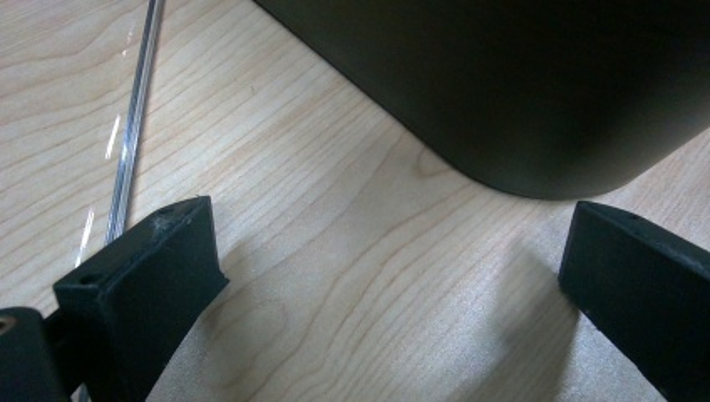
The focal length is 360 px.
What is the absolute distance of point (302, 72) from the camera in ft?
0.415

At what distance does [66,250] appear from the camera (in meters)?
0.098

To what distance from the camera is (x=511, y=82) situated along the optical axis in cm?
7.5

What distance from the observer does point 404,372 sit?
3.40 inches

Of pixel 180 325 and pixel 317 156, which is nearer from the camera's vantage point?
pixel 180 325

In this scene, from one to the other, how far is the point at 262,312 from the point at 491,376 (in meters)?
0.058

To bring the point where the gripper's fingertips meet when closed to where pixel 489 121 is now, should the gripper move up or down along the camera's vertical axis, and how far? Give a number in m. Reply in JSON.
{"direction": "up", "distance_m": 0.026}

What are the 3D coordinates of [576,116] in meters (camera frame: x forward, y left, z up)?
(0.074, -0.045, 0.017)

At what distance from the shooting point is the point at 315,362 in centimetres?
8.7

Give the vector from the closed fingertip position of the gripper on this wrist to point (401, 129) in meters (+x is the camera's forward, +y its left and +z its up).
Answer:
(0.003, -0.005, 0.030)

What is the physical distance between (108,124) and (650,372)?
15.3 centimetres

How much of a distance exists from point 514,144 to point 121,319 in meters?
0.087

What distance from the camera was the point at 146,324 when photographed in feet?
0.203

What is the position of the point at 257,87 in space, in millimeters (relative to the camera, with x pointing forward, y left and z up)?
(123, 33, 39)

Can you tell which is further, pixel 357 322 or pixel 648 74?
pixel 357 322

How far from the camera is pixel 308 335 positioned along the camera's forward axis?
0.090 metres

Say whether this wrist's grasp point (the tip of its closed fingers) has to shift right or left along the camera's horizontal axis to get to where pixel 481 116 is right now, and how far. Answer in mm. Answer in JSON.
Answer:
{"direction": "right", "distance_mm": 21}

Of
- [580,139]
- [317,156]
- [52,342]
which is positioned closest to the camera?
[52,342]

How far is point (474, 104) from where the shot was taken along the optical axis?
0.086 meters

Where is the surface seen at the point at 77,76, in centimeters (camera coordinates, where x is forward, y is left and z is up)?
(12.5, 9.6, 4.3)

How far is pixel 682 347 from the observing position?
0.060 m

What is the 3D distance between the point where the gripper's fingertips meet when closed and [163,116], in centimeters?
8.0

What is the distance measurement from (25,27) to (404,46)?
144mm

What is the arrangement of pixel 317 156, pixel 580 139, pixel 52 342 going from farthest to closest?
pixel 317 156
pixel 580 139
pixel 52 342

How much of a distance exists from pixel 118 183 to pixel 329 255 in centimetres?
6.6

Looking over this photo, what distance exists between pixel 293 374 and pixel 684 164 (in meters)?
0.130
